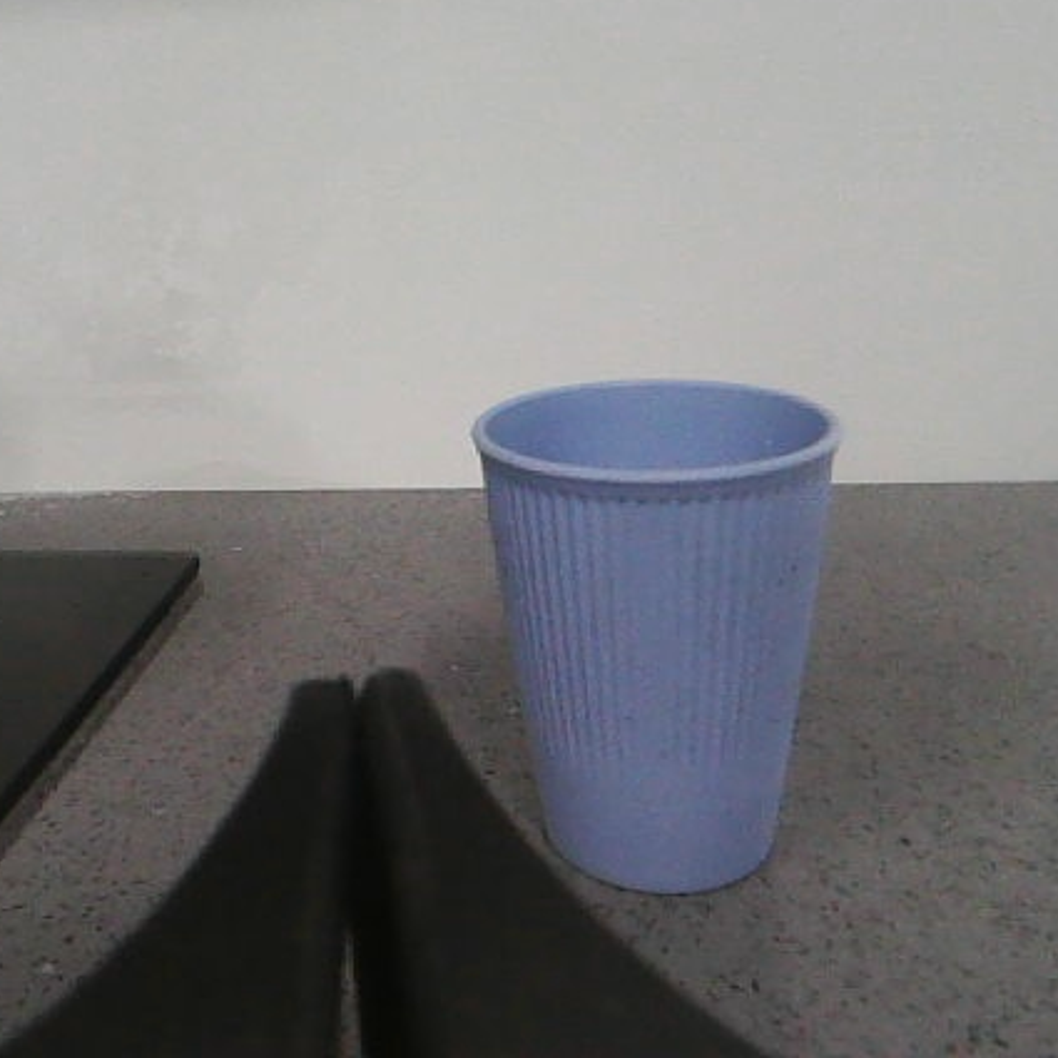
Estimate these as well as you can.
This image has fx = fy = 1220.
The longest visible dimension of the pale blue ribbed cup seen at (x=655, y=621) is 12 centimetres.
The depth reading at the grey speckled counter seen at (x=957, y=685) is 37 centimetres.
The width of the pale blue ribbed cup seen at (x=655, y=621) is 7 centimetres.
